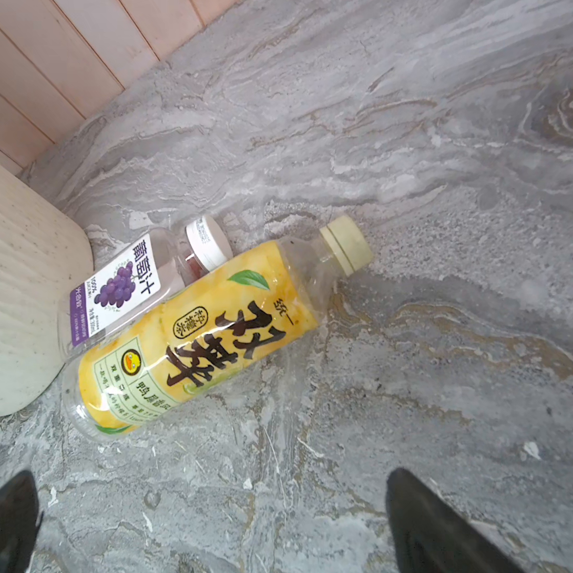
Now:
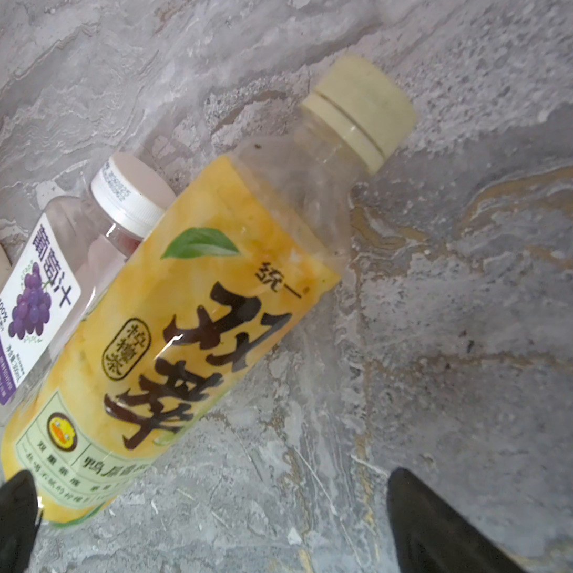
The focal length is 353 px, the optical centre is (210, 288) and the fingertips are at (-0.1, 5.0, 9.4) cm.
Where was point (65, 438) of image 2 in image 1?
[132, 366]
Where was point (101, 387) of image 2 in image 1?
[168, 340]
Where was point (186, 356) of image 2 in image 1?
[223, 336]
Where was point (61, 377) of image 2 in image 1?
[141, 330]
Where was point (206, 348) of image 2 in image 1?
[236, 335]
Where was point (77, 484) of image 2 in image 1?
[126, 399]
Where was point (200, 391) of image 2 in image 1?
[222, 361]
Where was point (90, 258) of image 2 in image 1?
[172, 270]
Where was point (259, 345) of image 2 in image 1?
[264, 345]
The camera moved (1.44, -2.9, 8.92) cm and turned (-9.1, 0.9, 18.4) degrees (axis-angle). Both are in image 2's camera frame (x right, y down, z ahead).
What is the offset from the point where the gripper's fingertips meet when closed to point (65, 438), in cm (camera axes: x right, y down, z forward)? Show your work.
Same point in image 1: (132, 366)
Lens distortion: small
Without the rotation = (132, 366) rotated by (9.1, -0.9, -18.4) degrees = (148, 331)
Shift in y = 331 − 438 = -107 px
Pixels from centre = 331 − 288 = 43 px
Depth = (focal length × move down − pixels from centre × move ahead) ÷ shift = (353 × (-2.9) − 43 × 8.92) ÷ (-107) = (-1023.7 − 383.56) ÷ (-107) = -1407.26 ÷ (-107) = 13.2 cm
Right of the camera ≈ -5.4 cm
Down from the camera ≈ 5.2 cm
From the fingertips = (right, down, depth) − fingertips = (-5.4, 5.2, 13.2) − (-0.1, 5.0, 9.4) = (-5.3, 0.2, 3.8) cm
Would closing now pinch that exact spot? no
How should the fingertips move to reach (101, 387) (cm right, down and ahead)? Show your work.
Same point in image 1: (168, 340)
Lens distortion: small
Without the rotation = (168, 340) rotated by (9.1, -0.9, -18.4) degrees = (173, 296)
Shift in y = 296 − 387 = -91 px
Pixels from centre = 296 − 288 = 8 px
Depth = (focal length × move down − pixels from centre × move ahead) ÷ shift = (353 × (-2.9) − 8 × 8.92) ÷ (-91) = (-1023.7 − 71.36) ÷ (-91) = -1095.06 ÷ (-91) = 12.0 cm
Right of the camera ≈ -3.7 cm
Down from the camera ≈ 3.1 cm
From the fingertips = (right, down, depth) − fingertips = (-3.7, 3.1, 12.0) − (-0.1, 5.0, 9.4) = (-3.6, -1.9, 2.6) cm
Would closing now pinch that exact spot? no
